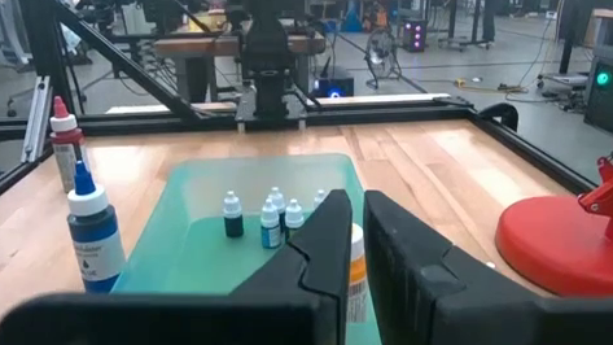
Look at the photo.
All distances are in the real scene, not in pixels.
Distance (the spot at pixel (408, 222), the spot at pixel (428, 100)):
80.9 centimeters
camera depth of the spot at pixel (428, 100):
84.6 centimeters
sensor-to-spot at pixel (554, 289) distance:
35.3 centimeters
the spot at pixel (447, 103) depth estimate:
82.7 centimeters
depth at the spot at pixel (474, 56):
441.1 centimeters
the spot at pixel (566, 73) rearward offset from the spot at pixel (408, 222):
397.8 centimeters
